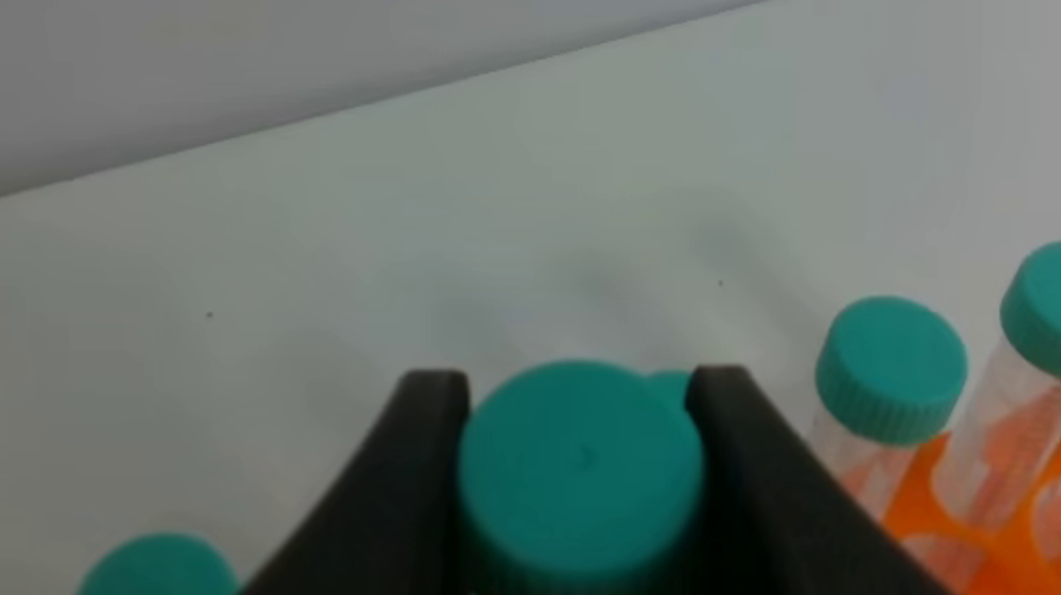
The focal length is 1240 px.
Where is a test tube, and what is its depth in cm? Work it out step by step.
Location: (581, 485)
Edges: (460, 500), (702, 500)
Span in the image = 702 - 460 = 242 px
Actual span: about 1.9 cm
Distance = focal length * actual span / span in the image = 1240 * 1.9 / 242 = 9.7 cm
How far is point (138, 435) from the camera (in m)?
0.314
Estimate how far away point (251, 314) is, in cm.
34.2
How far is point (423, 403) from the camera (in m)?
0.111
